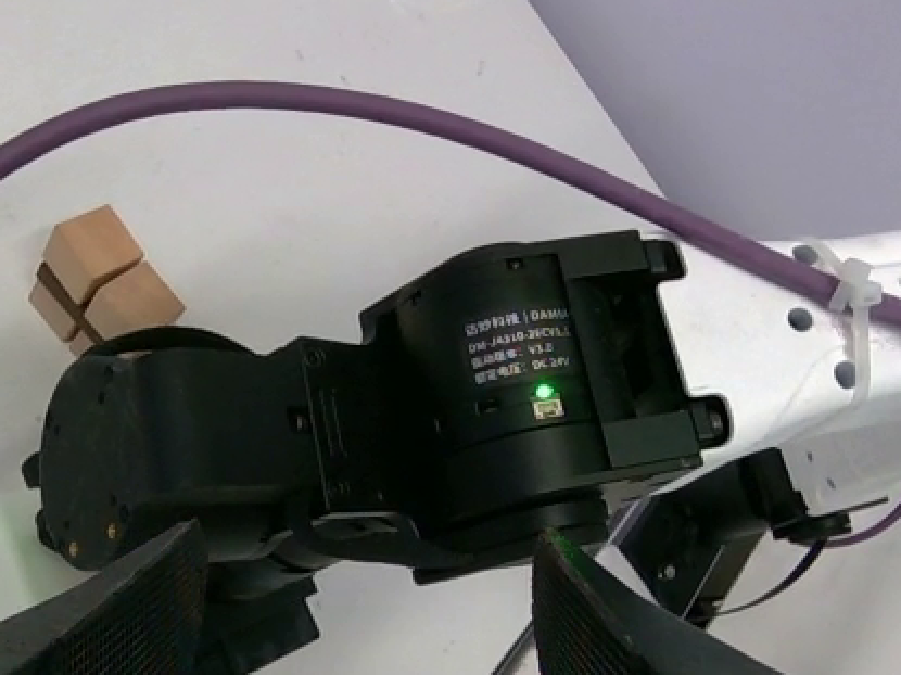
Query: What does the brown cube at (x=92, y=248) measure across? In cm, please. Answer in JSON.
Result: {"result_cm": 4}
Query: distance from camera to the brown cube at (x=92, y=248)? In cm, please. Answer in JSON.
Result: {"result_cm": 38}
